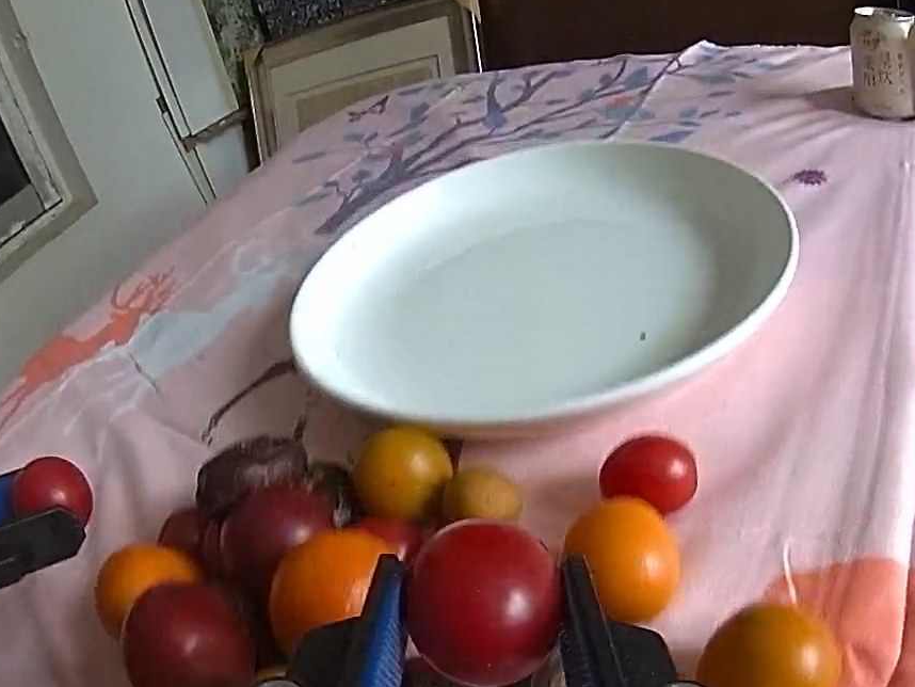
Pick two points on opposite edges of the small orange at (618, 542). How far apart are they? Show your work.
True size ≈ 3.7 cm
Opposite edges: (594, 506), (662, 608)
Size in pixels = √((662 - 594)² + (608 - 506)²) = 123 px
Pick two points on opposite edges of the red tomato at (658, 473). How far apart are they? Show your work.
True size ≈ 3.2 cm
Opposite edges: (606, 459), (697, 484)
Size in pixels = √((697 - 606)² + (484 - 459)²) = 94 px
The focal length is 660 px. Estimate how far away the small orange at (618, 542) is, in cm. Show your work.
Depth = focal length · true size / size in pixels = 660 · 3.7 / 123 = 19.9 cm
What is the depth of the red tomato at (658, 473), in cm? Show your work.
Depth = focal length · true size / size in pixels = 660 · 3.2 / 94 = 22.5 cm
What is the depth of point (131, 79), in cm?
125.8
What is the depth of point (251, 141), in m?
1.62
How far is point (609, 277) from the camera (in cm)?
33.3
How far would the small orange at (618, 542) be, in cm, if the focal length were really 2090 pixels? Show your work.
Depth = focal length · true size / size in pixels = 2090 · 3.7 / 123 = 62.9 cm
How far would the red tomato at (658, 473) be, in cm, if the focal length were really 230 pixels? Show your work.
Depth = focal length · true size / size in pixels = 230 · 3.2 / 94 = 7.8 cm
